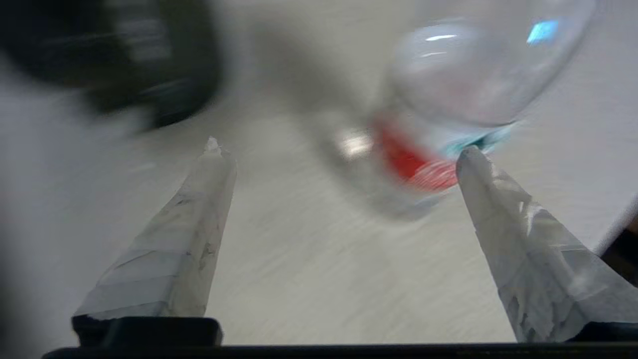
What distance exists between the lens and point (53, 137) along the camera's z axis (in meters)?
0.21

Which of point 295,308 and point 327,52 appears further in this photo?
point 327,52

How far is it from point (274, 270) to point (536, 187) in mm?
198

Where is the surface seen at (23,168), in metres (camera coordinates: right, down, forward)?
(-0.186, -0.008, 0.199)

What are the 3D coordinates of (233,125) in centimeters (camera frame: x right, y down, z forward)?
(-6.3, -4.0, 23.3)

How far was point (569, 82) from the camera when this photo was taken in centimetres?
29.6

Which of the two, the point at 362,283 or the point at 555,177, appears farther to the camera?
the point at 555,177

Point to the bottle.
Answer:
[464,74]

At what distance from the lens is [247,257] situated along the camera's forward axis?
0.19 metres

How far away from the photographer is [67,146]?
0.21 meters

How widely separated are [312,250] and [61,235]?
145 mm

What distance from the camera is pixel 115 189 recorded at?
19.9cm

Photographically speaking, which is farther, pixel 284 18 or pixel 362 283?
pixel 284 18

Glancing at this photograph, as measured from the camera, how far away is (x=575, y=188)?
9.43 inches

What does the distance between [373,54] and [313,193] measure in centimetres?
15.0

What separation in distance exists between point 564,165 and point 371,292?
7.49 inches

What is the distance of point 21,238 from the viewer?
7.05 inches

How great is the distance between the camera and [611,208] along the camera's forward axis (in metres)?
0.24
